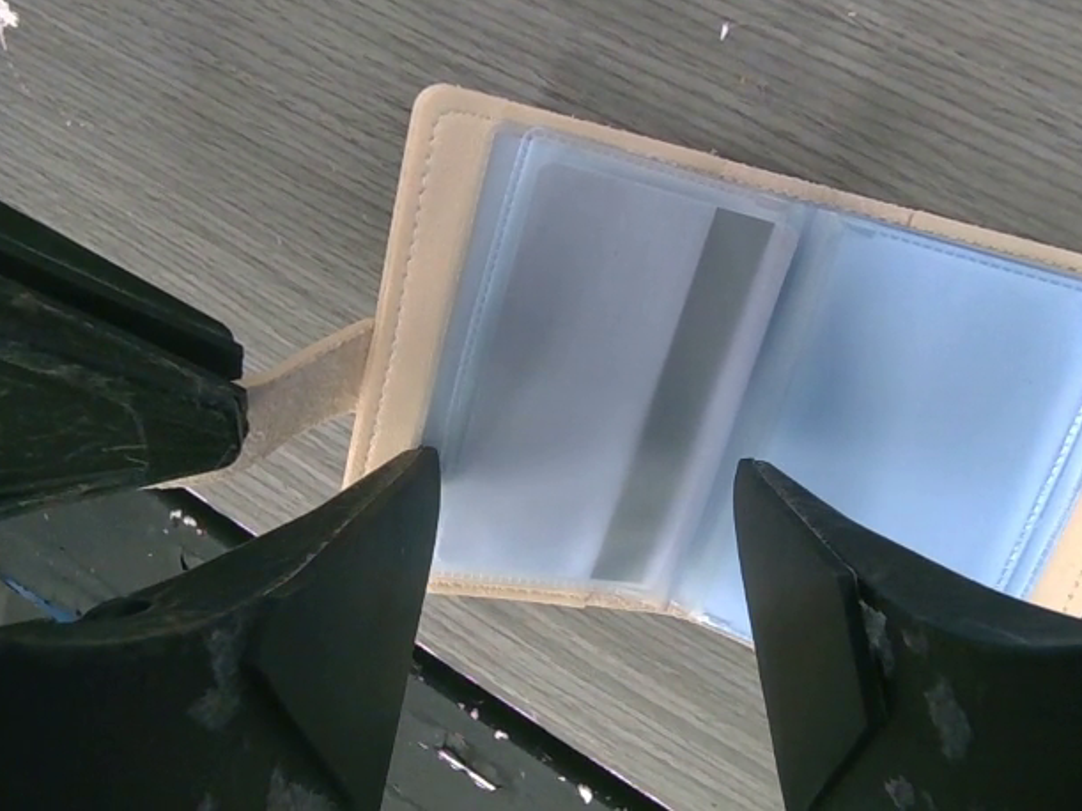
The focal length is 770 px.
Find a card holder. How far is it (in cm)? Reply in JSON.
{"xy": [831, 378], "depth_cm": 15.4}
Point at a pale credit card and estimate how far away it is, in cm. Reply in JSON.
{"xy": [583, 342], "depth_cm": 14.8}
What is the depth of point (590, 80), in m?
0.166
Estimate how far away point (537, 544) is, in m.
0.162
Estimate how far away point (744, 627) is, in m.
0.176
